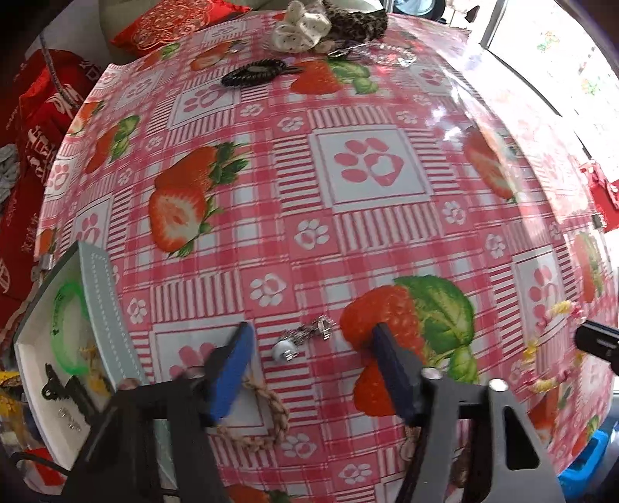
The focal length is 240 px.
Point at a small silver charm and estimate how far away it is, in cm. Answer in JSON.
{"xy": [286, 346], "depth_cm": 11.8}
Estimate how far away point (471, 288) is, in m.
0.13
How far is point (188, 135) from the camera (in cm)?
16.3
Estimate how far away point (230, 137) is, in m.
0.16
